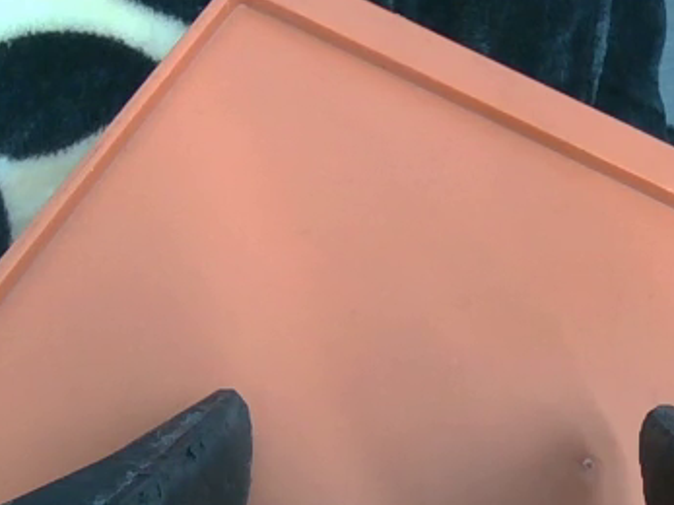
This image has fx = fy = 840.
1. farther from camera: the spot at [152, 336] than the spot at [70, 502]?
Yes
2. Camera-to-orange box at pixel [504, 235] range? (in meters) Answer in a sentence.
Along the camera's viewing axis, the orange box at pixel [504, 235] is 0.178 meters out.
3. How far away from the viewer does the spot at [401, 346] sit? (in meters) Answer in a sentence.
The estimated depth of the spot at [401, 346] from the camera is 0.165 meters.
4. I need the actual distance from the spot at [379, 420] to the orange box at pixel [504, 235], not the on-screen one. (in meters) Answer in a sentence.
The segment joining the spot at [379, 420] and the orange box at pixel [504, 235] has a length of 0.049 meters.
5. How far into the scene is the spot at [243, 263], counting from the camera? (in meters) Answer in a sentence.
The estimated depth of the spot at [243, 263] from the camera is 0.172 meters.
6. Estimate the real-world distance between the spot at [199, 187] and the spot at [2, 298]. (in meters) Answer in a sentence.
Measured in 3D, the distance from the spot at [199, 187] to the spot at [2, 298] is 0.043 meters.
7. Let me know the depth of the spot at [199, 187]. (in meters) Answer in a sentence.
From the lens, the spot at [199, 187] is about 0.180 meters away.
